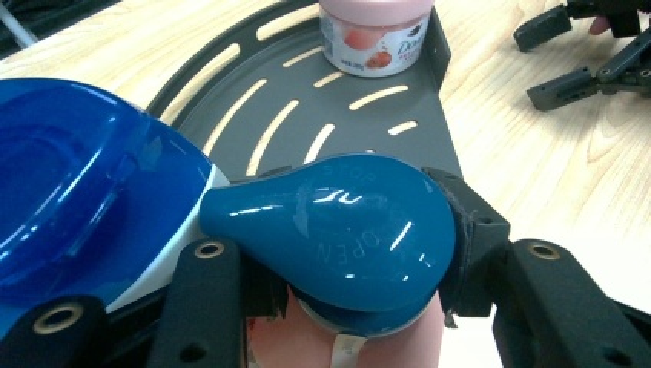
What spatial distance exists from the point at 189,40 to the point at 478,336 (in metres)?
0.351

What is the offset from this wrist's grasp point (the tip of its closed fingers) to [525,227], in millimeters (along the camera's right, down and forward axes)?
(121, 21, 102)

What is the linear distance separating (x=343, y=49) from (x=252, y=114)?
3.62 inches

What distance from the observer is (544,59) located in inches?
11.83

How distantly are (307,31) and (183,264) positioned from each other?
1.011 ft

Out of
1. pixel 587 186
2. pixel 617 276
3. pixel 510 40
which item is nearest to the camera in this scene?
pixel 617 276

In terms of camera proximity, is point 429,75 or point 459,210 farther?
point 429,75

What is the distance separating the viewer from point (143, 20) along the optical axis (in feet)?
1.164

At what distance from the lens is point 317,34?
0.326 meters

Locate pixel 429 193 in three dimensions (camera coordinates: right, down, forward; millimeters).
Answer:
(24, 2, 79)

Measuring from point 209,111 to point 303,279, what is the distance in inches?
9.28

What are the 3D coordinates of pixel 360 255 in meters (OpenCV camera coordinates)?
(0.007, 0.015, 0.072)

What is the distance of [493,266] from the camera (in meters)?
0.077

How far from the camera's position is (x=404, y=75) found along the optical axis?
292 millimetres

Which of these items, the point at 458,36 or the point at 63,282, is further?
the point at 458,36

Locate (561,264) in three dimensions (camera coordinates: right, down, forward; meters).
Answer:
(0.047, 0.016, 0.066)

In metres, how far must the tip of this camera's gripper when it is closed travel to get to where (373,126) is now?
0.162

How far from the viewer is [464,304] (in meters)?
0.081

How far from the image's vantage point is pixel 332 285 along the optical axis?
0.073 metres

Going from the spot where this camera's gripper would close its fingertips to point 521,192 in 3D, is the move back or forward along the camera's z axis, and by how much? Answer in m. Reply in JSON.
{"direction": "forward", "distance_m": 0.116}

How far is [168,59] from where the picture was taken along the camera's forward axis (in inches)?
12.57

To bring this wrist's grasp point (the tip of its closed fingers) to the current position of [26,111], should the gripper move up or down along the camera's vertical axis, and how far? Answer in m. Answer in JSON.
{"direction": "up", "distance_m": 0.019}

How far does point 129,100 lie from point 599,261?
37.2cm

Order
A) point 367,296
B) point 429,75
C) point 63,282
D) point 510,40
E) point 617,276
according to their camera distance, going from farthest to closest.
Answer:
point 510,40, point 429,75, point 617,276, point 367,296, point 63,282

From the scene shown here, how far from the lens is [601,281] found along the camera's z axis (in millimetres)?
197

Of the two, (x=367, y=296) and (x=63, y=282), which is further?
(x=367, y=296)

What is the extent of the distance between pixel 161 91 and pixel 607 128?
337mm
